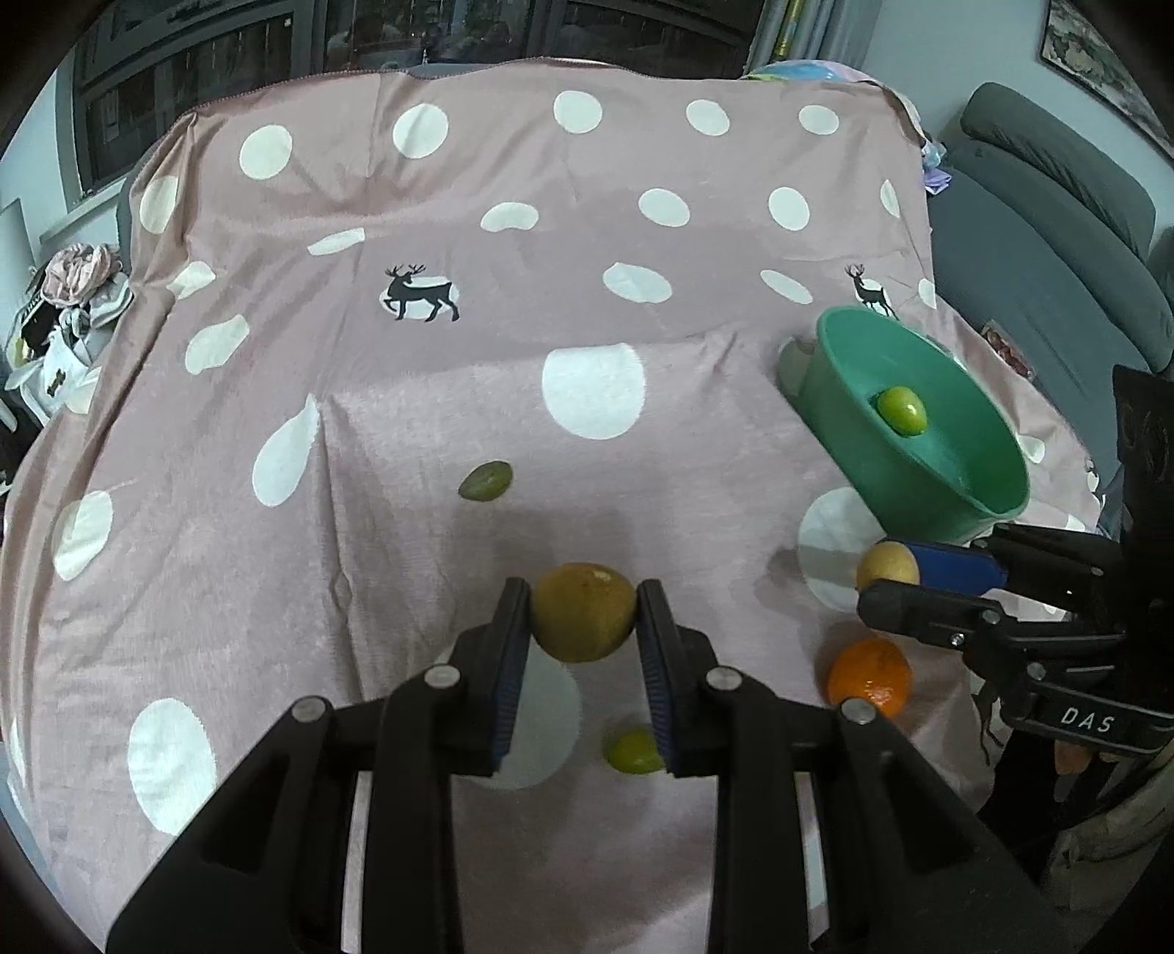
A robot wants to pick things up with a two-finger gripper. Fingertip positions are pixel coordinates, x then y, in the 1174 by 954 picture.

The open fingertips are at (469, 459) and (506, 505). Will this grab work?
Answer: Yes

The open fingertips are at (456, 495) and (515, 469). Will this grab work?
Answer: No

